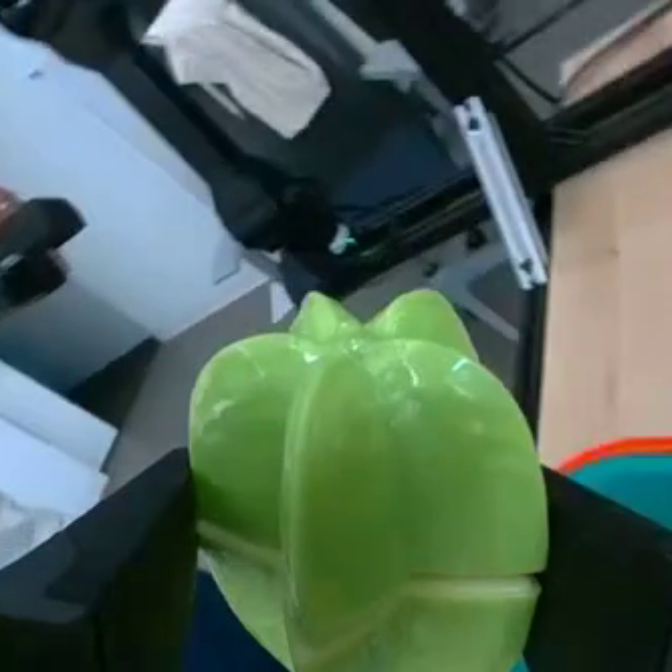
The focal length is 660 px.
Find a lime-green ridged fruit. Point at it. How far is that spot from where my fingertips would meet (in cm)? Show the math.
Where the fingertips would meet: at (351, 476), depth ≈ 10.9 cm
Lime-green ridged fruit: at (368, 471), depth ≈ 8.1 cm
Forward = object depth − fingertip depth = 8.1 − 10.9 = -2.8 cm
Right of the fingertips ≈ -0.1 cm
Down from the fingertips ≈ -0.5 cm
Total distance = √(forward² + right² + down²) = √((-2.8)² + (-0.1)² + (-0.5)²) = 2.8 cm
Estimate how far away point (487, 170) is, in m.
0.508
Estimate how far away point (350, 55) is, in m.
1.603
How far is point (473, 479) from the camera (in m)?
0.082
